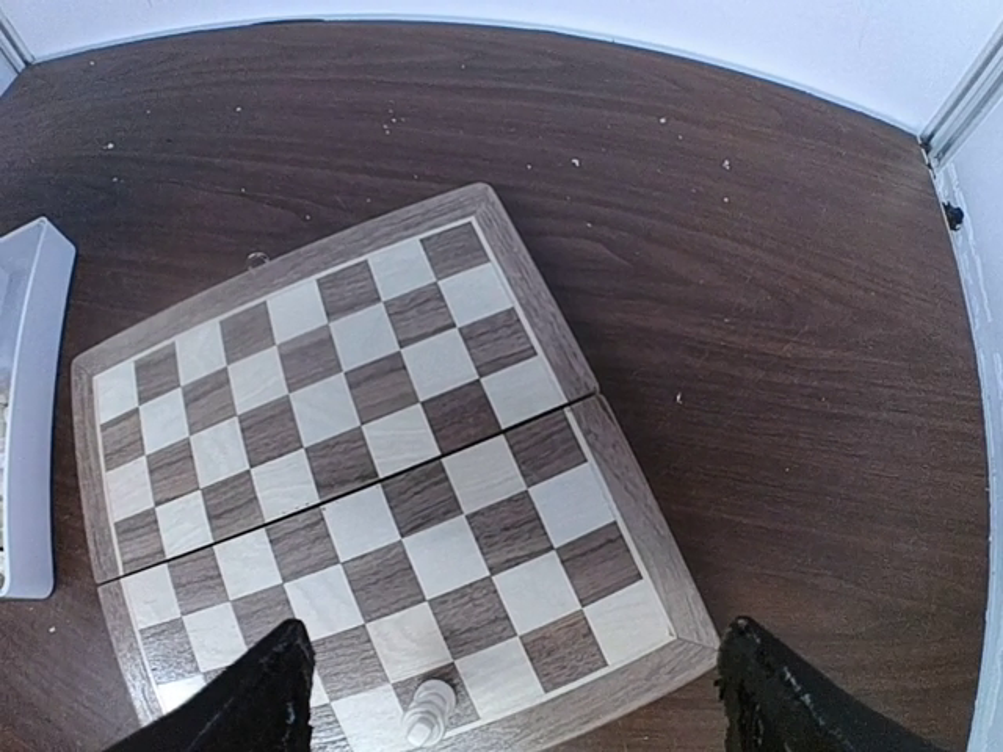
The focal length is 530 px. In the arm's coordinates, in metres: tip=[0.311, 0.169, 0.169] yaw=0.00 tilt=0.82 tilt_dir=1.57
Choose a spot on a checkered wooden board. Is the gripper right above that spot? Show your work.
Checkered wooden board: at (481, 571)
Where the gripper would land: (517, 617)
Gap right in the picture ≈ -0.015 m
Gap up in the picture ≈ 0.021 m
Picture right, in the arm's axes = (cos(yaw), sin(yaw)) = (cos(0.00), sin(0.00)) = (1.000, 0.000)
Picture up, in the arm's axes = (-sin(yaw), cos(yaw)) = (0.000, 1.000)
Move = gap right × picture right + gap up × picture up = -0.015 × (1.000, 0.000) + 0.021 × (0.000, 1.000) = (-0.015, 0.021) m
New position = tip + move = (0.311, 0.169) + (-0.015, 0.021) = (0.296, 0.190) m
Distance to move = √((-0.015)² + 0.021²) = 0.026 m
Lined up (within 0.02 m)? 0.026 ≥ 0.02, so no
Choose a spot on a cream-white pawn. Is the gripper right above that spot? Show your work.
Cream-white pawn: at (433, 704)
Where the gripper would land: (517, 617)
Gap right in the picture ≈ -0.037 m
Gap up in the picture ≈ -0.041 m
Picture right, in the arm's axes = (cos(yaw), sin(yaw)) = (cos(0.00), sin(0.00)) = (1.000, 0.000)
Picture up, in the arm's axes = (-sin(yaw), cos(yaw)) = (0.000, 1.000)
Move = gap right × picture right + gap up × picture up = -0.037 × (1.000, 0.000) + (-0.041) × (0.000, 1.000) = (-0.037, -0.041) m
New position = tip + move = (0.311, 0.169) + (-0.037, -0.041) = (0.274, 0.128) m
Distance to move = √((-0.037)² + (-0.041)²) = 0.055 m
Lined up (within 0.02 m)? 0.055 ≥ 0.02, so no
